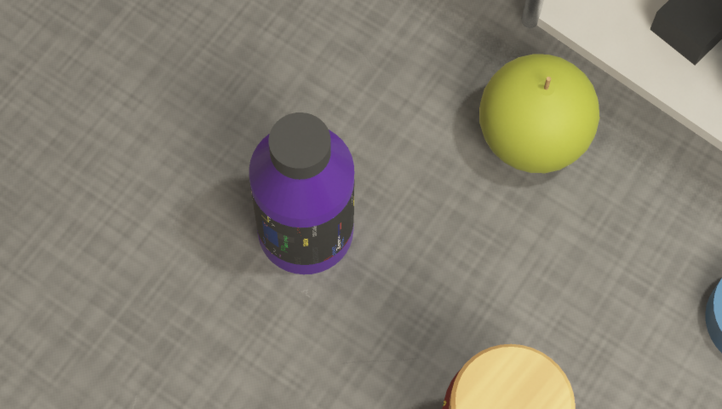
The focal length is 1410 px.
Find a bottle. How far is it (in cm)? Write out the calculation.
Position in the image: (303, 194)
Edge pixels: (251, 193), (353, 193)
Size in pixels = 353 - 251 = 102 px
Real size ≈ 5.1 cm
Distance from the camera = focal length * real size / size in pixels = 1410 * 5.1 / 102 = 70.5 cm
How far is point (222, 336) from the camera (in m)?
0.76
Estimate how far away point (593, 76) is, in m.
0.83
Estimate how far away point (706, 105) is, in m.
0.81
